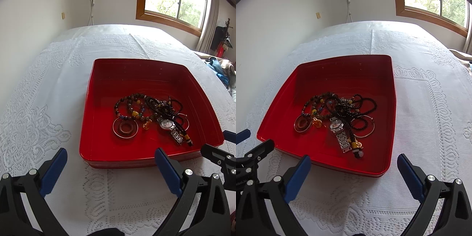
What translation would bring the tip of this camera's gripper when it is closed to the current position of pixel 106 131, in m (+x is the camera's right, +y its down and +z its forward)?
(-0.012, -0.010, 0.083)

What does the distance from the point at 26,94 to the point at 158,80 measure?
416 mm

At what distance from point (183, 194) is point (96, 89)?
0.837 ft

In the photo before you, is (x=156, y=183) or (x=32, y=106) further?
(x=32, y=106)

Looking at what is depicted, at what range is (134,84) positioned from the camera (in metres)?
0.287

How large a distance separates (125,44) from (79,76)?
31.9cm

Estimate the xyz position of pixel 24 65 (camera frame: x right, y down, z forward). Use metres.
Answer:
(-0.475, -0.277, 0.378)

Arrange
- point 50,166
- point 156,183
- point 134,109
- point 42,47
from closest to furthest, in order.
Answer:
point 50,166 < point 156,183 < point 134,109 < point 42,47

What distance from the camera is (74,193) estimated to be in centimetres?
14.7

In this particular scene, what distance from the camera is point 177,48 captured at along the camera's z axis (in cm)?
51.0

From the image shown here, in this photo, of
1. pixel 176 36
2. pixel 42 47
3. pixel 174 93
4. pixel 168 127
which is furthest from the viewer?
pixel 176 36

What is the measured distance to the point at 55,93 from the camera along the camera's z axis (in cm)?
26.7

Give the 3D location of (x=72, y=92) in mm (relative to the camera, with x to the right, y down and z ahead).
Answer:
(-115, -65, 267)

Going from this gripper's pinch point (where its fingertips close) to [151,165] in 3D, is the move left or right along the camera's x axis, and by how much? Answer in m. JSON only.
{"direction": "right", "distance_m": 0.066}

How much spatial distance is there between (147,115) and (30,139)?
27.2 cm

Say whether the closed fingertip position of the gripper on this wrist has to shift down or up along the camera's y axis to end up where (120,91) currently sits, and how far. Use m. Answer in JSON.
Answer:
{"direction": "up", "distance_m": 0.102}

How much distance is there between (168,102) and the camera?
9.80 inches

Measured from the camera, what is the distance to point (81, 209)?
0.132m

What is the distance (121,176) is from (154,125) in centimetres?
12.0

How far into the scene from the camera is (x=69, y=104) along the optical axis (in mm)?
246

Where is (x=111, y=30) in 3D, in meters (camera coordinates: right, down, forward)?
(-0.035, -0.653, 0.641)

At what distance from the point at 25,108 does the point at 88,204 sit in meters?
0.299

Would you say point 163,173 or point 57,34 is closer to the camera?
point 163,173

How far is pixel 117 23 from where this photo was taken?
1.271 m

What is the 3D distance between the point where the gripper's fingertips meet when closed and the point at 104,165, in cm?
2.8

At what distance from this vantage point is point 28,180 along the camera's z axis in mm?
49

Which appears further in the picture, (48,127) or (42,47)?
(42,47)
